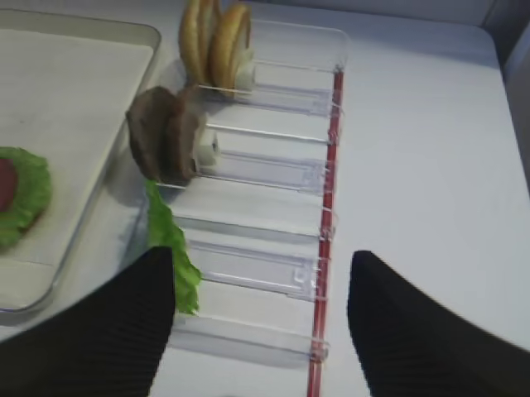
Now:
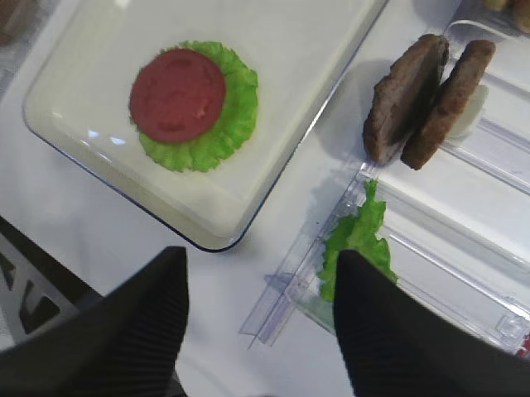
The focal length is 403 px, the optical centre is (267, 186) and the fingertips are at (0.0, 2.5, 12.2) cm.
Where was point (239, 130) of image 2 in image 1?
[35, 200]
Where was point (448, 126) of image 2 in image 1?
[179, 122]
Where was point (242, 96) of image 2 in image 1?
[33, 175]
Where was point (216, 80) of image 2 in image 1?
[7, 171]
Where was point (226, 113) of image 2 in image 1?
[21, 193]
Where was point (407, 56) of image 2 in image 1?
[143, 94]
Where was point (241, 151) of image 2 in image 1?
[42, 225]
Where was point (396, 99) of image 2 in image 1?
[141, 115]
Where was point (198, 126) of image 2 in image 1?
out of view
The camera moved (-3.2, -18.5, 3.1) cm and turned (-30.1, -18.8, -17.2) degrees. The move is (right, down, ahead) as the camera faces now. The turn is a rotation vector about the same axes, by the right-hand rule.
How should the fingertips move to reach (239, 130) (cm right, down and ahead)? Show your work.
Same point in image 1: (35, 200)
Lens distortion: small
Corrected for the turn = (35, 200) rotated by (30.1, 18.8, 17.2) degrees = (205, -71)
Parallax in y = -71 - 130 = -201 px
Pixels from centre = -71 - 186 = -257 px
Depth = (focal length * move down - pixels from centre * move ahead) / parallax = (403 * (-18.5) - (-257) * 3.1) / (-201) = (-7455.5 - (-796.7)) / (-201) = -6658.8 / (-201) = 33.1 cm
Right of the camera = (x - centre x) * depth / focal length = (239 - 267) * 33.1 / 403 = -2.3 cm
Down from the camera = (y - centre y) * depth / focal length = (130 - 186) * 33.1 / 403 = -4.6 cm
From the fingertips = (right, down, depth) - fingertips = (-2.3, -4.6, 33.1) - (0.0, 2.5, 12.2) = (-2.3, -7.1, 20.9) cm
Between the fingers? no
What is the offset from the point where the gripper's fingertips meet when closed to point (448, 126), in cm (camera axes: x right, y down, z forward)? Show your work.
Same point in image 1: (179, 122)
Lens distortion: small
Corrected for the turn = (179, 122) rotated by (30.1, 18.8, 17.2) degrees = (376, -148)
Parallax in y = -148 - 126 = -274 px
Pixels from centre = -148 - 186 = -334 px
Depth = (focal length * move down - pixels from centre * move ahead) / parallax = (403 * (-18.5) - (-334) * 3.1) / (-274) = (-7455.5 - (-1035.4)) / (-274) = -6420.1 / (-274) = 23.4 cm
Right of the camera = (x - centre x) * depth / focal length = (448 - 267) * 23.4 / 403 = 10.5 cm
Down from the camera = (y - centre y) * depth / focal length = (126 - 186) * 23.4 / 403 = -3.5 cm
From the fingertips = (right, down, depth) - fingertips = (10.5, -3.5, 23.4) - (0.0, 2.5, 12.2) = (10.5, -6.0, 11.2) cm
Between the fingers? no
